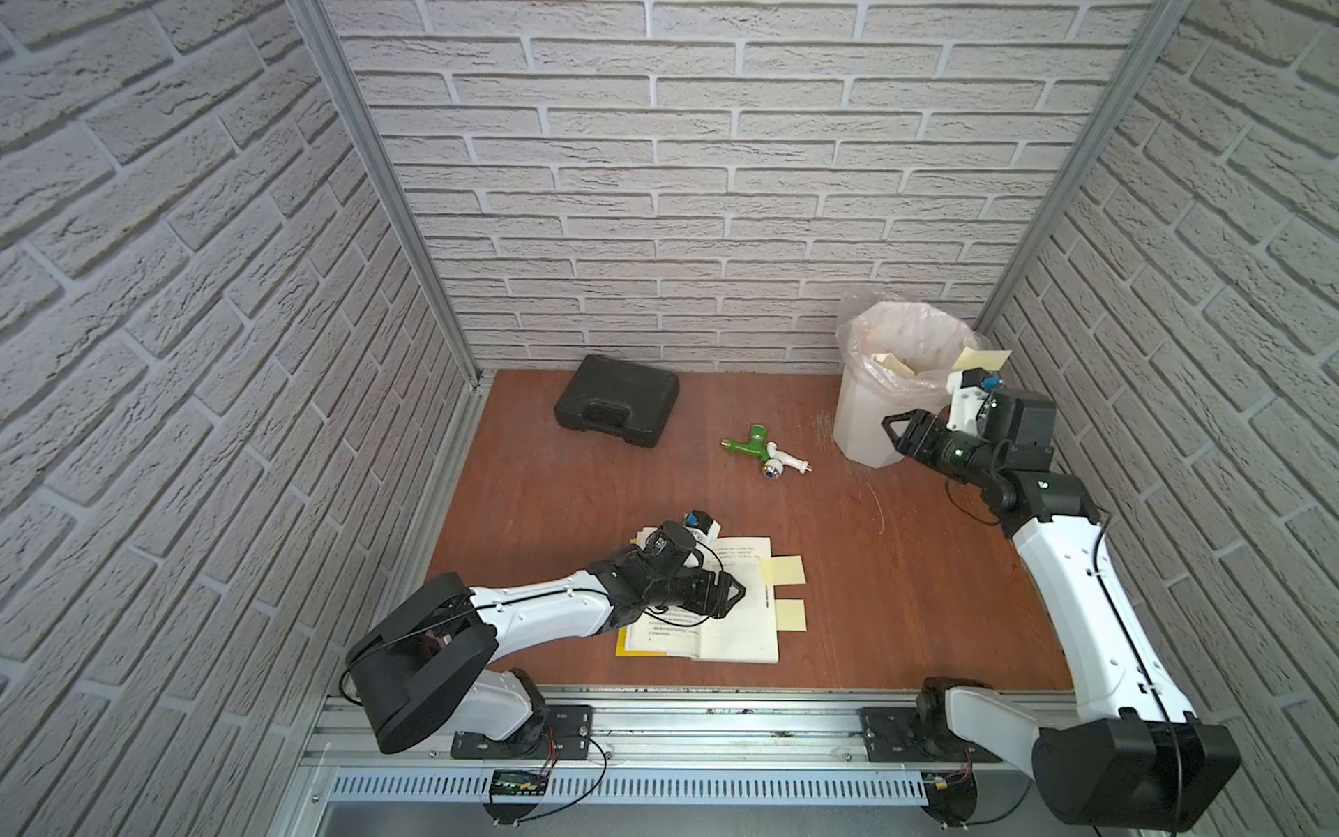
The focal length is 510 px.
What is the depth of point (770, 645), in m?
0.818
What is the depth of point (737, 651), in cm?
81.7
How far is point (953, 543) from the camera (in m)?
0.956
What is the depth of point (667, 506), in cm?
100.5
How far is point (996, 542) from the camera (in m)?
0.961
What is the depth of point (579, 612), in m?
0.565
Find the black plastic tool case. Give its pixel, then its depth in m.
(634, 402), 1.089 m
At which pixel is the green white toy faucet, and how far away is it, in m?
(759, 443), 1.078 m
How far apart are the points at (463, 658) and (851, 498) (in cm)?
78.9
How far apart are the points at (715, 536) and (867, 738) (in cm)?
36.8
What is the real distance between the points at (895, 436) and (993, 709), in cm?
34.1
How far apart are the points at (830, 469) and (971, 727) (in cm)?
53.3
